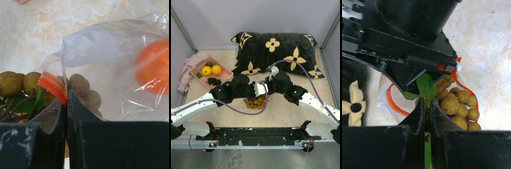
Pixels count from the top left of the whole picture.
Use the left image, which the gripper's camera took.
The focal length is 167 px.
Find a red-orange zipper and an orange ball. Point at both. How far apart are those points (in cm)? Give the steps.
Red-orange zipper: pixel (52, 84), depth ≈ 11.3 cm
Orange ball: pixel (165, 65), depth ≈ 24.6 cm
Difference across the image ≈ 15.4 cm
Depth difference = 24.6 - 11.3 = 13.3 cm
Total distance = √(difference across the image² + depth difference²) = √(15.4² + 13.3²) = 20.3 cm
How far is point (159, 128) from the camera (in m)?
0.03
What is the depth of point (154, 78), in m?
0.26
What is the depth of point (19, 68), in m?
0.43
